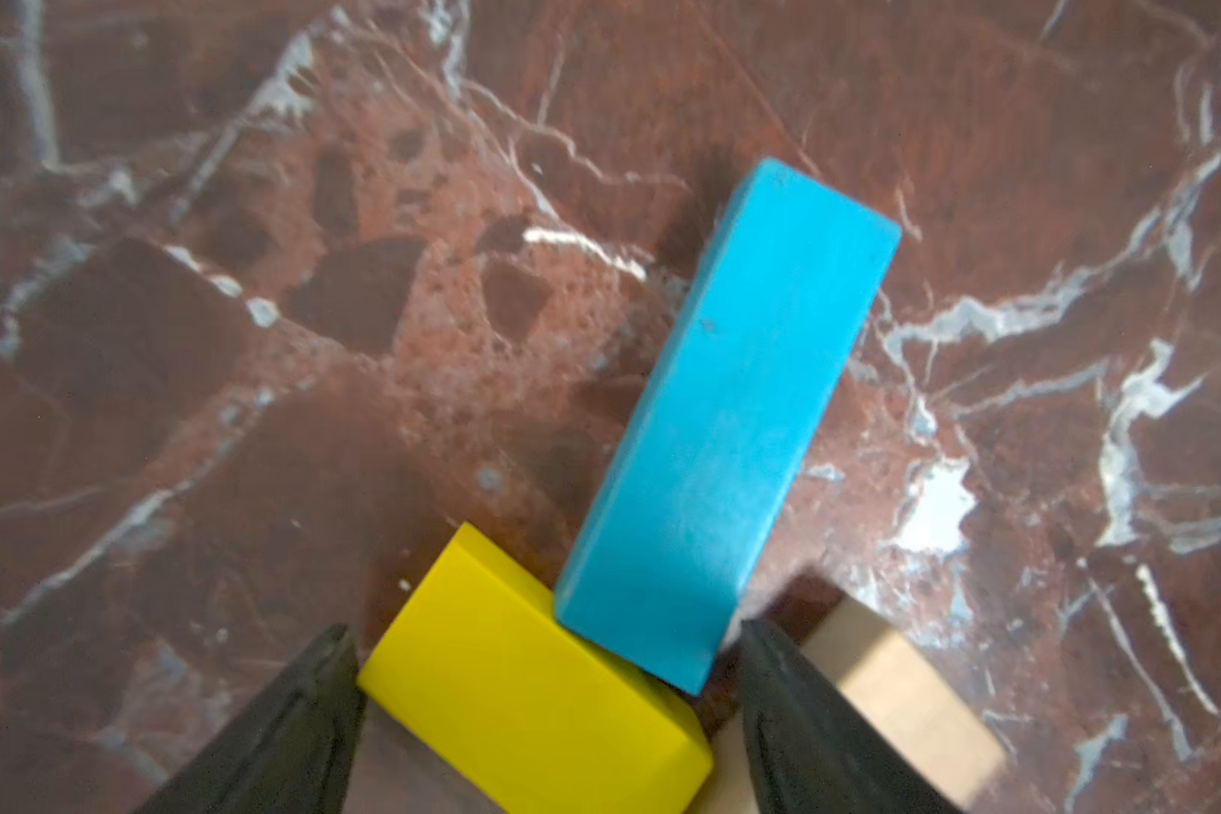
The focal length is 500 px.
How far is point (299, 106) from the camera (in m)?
0.109
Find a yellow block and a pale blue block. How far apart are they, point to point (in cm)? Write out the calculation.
Yellow block: pixel (547, 719), depth ≈ 9.0 cm
Pale blue block: pixel (671, 542), depth ≈ 9.2 cm
Offset in the image plane ≈ 3.7 cm
Depth offset = 9.2 - 9.0 = 0.2 cm
Distance = √(offset in the image plane² + depth offset²) = √(3.7² + 0.2²) = 3.7 cm
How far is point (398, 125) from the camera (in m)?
0.109
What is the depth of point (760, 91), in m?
0.109
